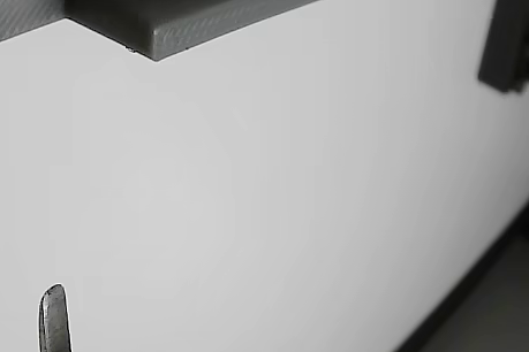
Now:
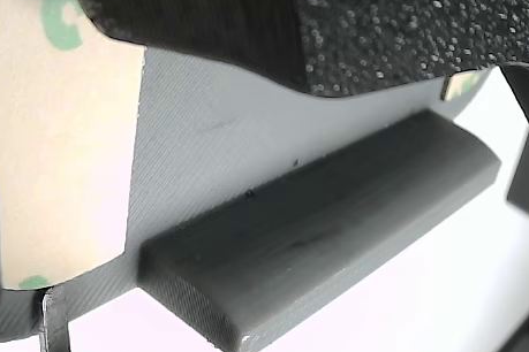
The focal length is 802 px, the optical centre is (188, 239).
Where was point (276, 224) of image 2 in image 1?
out of view
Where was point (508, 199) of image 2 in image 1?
[480, 78]
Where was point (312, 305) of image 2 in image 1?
[227, 21]
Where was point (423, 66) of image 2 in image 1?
out of view
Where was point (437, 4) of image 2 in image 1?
out of view
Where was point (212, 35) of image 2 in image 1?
out of view
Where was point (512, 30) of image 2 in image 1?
out of view
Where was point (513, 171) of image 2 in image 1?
[481, 49]
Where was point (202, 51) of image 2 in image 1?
out of view
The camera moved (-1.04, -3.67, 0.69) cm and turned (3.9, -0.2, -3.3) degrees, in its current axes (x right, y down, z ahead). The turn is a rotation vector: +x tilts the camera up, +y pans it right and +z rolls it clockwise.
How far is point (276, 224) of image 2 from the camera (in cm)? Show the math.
Same point in image 1: out of view, so can't triangulate
Estimated depth ≈ 12.6 cm
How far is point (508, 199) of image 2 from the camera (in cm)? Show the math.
Same point in image 1: (480, 78)
Lens distortion: too large to triangulate
Estimated depth ≈ 48.9 cm
